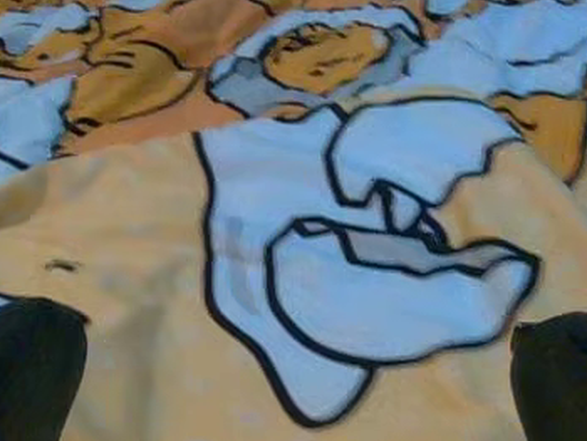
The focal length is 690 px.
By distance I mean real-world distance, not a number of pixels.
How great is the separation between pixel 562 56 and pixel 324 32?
20.6 centimetres

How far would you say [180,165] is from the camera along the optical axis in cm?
41.7

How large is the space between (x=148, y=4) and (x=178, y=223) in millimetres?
469

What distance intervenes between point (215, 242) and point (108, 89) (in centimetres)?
25.2

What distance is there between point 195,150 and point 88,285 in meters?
0.12

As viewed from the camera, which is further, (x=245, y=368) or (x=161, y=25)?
(x=161, y=25)

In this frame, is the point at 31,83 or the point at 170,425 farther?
the point at 31,83

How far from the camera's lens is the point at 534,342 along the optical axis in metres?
0.10

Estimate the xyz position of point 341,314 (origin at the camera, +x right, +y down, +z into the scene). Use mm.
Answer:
(22, 44, 320)

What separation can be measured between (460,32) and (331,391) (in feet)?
1.20

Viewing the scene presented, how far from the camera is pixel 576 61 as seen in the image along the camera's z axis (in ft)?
1.60

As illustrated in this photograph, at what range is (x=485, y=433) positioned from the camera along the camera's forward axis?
26.0cm

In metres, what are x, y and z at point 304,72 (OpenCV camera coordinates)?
(0.008, -0.115, 0.557)

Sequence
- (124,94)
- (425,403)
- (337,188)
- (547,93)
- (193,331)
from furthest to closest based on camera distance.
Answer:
1. (124,94)
2. (547,93)
3. (337,188)
4. (193,331)
5. (425,403)

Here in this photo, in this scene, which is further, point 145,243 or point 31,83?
point 31,83

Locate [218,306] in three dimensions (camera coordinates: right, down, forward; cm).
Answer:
(-3.7, 4.3, 33.5)

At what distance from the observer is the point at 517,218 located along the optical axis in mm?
340

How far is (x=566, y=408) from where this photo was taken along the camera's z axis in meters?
0.09

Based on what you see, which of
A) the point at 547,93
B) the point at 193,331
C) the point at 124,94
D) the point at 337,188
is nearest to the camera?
the point at 193,331

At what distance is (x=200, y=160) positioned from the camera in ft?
1.36

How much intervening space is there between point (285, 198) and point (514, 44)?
9.67 inches

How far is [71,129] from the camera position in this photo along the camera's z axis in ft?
1.73

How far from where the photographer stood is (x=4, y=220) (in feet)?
1.33
